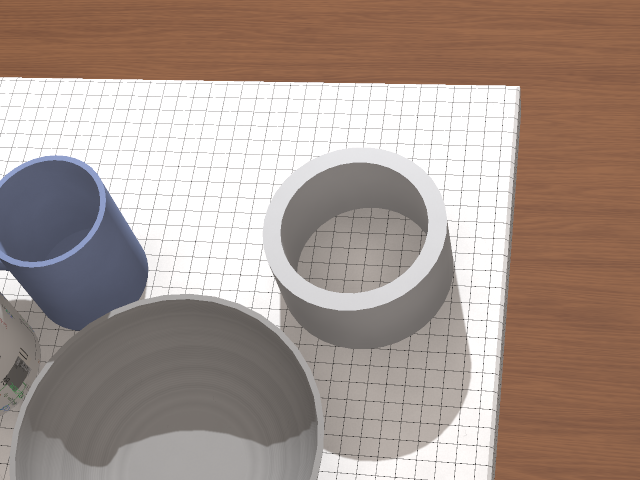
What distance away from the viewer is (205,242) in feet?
2.32

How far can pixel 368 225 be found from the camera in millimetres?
696

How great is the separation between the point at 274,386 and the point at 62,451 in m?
0.11

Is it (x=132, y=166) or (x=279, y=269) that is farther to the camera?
(x=132, y=166)

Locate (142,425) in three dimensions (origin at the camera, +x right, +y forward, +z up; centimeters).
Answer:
(-9.2, 65.6, -9.6)

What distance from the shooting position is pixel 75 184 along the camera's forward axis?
26.63 inches

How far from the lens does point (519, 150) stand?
5.587 ft

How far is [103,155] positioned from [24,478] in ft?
0.70

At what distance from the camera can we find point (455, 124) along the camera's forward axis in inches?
28.27

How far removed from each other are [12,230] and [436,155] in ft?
0.78

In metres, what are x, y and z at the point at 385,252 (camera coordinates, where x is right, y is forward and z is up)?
(0.036, 0.686, -0.007)

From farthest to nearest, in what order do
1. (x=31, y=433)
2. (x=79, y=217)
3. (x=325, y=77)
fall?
(x=325, y=77) → (x=79, y=217) → (x=31, y=433)

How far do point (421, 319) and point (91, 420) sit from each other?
7.02 inches

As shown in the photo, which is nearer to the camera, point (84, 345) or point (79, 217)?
point (84, 345)

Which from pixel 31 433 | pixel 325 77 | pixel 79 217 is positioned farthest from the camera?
pixel 325 77

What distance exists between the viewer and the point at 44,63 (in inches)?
75.21

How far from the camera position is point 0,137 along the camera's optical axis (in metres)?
0.77

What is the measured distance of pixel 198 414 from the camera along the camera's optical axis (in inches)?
25.77

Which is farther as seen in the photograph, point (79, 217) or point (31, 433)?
point (79, 217)

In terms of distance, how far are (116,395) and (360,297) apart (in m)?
0.14

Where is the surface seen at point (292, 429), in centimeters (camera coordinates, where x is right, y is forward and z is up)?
(-1.4, 62.9, -9.4)

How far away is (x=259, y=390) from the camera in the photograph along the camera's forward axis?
25.47 inches

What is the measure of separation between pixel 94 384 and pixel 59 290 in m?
0.05
